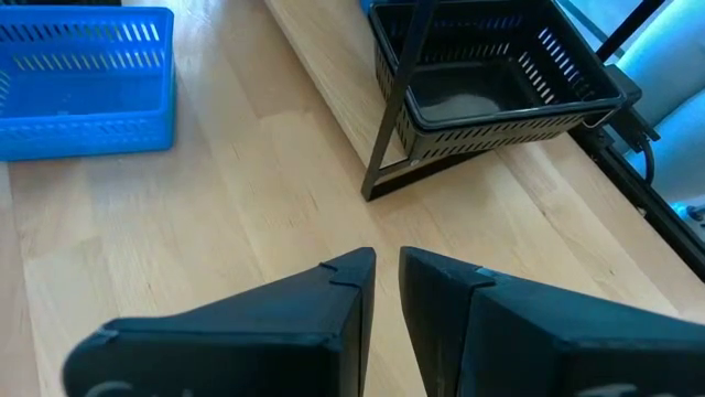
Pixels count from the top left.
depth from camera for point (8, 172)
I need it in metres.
0.281 m.

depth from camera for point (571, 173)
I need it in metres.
0.346 m.

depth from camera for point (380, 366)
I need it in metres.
0.247 m.

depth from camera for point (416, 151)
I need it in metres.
0.250 m.

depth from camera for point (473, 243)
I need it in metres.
0.301 m.

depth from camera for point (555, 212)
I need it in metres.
0.325 m.

